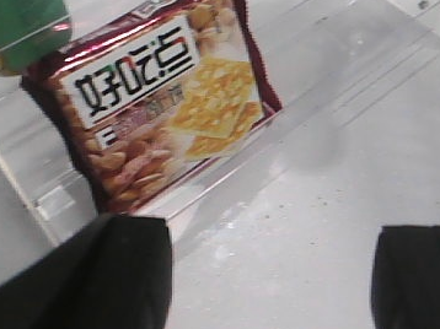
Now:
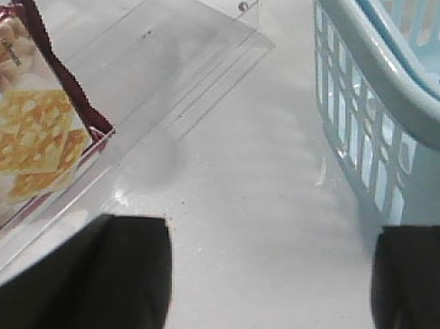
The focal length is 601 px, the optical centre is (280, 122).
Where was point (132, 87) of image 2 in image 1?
[302, 70]
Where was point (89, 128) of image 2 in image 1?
[262, 103]
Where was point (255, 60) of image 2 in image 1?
[426, 62]
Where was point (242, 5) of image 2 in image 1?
[423, 3]
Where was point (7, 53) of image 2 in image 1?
[212, 21]
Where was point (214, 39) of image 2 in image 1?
[387, 35]
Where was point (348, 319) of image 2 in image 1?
out of view
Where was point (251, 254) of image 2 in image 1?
hidden
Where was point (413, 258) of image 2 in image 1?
on the gripper
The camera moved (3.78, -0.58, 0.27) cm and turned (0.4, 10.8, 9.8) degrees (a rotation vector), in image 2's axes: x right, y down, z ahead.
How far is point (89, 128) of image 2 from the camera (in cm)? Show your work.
Same point in image 1: (262, 103)
Lens distortion: small
With the camera's turn undone = (262, 103) rotated by (-0.4, -10.8, -9.8) degrees = (144, 120)
Parallax in x = 144 - 89 = 55 px
Pixels from centre = 144 - 280 = -136 px
Depth = (focal length × move right - pixels from centre × move ahead) / parallax = (601 × 3.78 - (-136) × 0.27) / 55 = (2271.78 - (-36.72)) / 55 = 2308.5 / 55 = 42.0 cm
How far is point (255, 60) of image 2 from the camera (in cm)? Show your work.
Same point in image 1: (426, 62)
Lens distortion: small
With the camera's turn undone = (426, 62) rotated by (-0.4, -10.8, -9.8) degrees = (299, 54)
Parallax in x = 299 - 255 = 44 px
Pixels from centre = 299 - 280 = 19 px
Depth = (focal length × move right - pixels from centre × move ahead) / parallax = (601 × 3.78 - 19 × 0.27) / 44 = (2271.78 - 5.13) / 44 = 2266.65 / 44 = 51.5 cm
